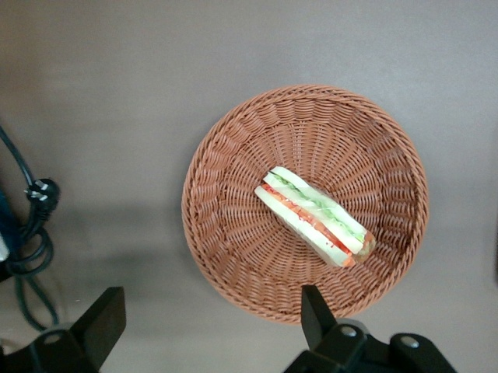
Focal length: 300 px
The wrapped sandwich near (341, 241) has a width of 2.0 in.
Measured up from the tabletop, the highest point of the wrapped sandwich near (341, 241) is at 5.1 in.
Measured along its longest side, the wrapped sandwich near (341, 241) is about 5.8 in.
